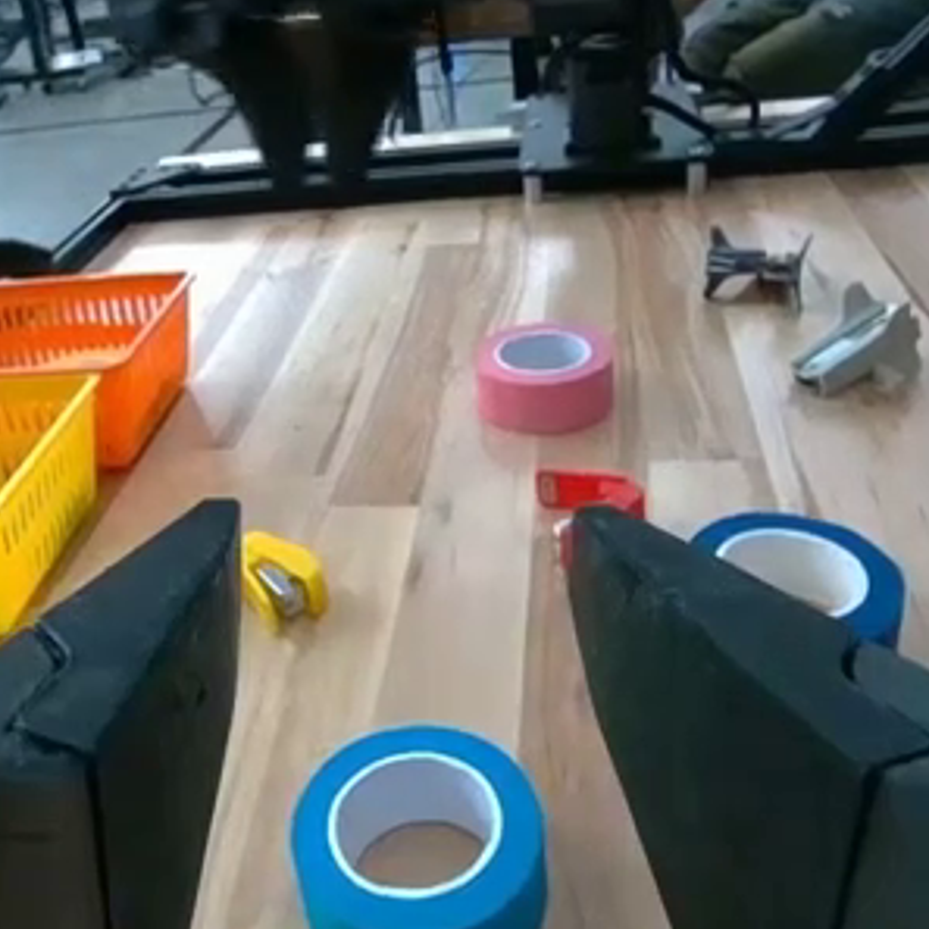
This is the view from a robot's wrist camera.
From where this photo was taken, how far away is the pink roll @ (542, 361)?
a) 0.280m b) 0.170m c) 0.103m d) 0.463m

d)

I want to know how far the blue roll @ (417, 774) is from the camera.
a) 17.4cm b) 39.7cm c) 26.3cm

c)

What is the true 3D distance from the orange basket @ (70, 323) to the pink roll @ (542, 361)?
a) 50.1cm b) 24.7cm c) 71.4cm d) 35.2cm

b)

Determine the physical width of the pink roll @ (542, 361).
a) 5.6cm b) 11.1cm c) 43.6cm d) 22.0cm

a)

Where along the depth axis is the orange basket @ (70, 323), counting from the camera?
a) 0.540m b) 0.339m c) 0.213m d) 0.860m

a)

